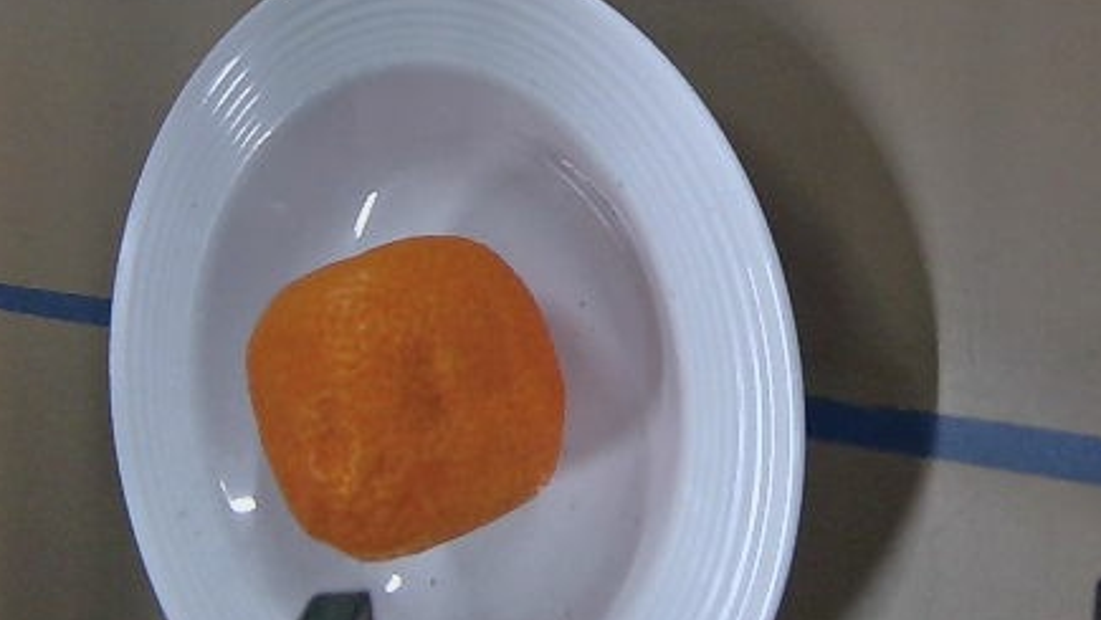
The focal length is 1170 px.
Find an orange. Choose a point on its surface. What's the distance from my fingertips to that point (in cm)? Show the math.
Where the fingertips would meet: at (729, 619), depth ≈ 16.0 cm
Orange: at (401, 365), depth ≈ 24.9 cm
Forward = object depth - fingertip depth = 24.9 - 16.0 = 8.9 cm
Right of the fingertips ≈ -6.4 cm
Down from the fingertips ≈ -2.0 cm
Distance = √(forward² + right² + down²) = √(8.9² + (-6.4)² + (-2.0)²) = 11.1 cm
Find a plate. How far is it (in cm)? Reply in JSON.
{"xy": [436, 87], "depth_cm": 29.7}
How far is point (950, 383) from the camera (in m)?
0.252
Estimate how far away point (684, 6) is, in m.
0.287
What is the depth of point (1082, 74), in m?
0.238
